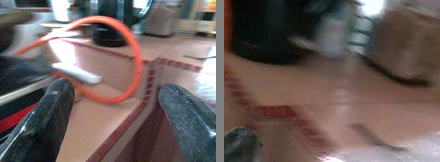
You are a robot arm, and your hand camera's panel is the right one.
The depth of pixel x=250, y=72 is 42.2 cm.
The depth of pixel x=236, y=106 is 34.2 cm.
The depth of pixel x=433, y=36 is 52.9 cm.
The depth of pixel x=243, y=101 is 34.3 cm.
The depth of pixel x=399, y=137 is 35.7 cm.
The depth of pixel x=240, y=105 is 34.1 cm.
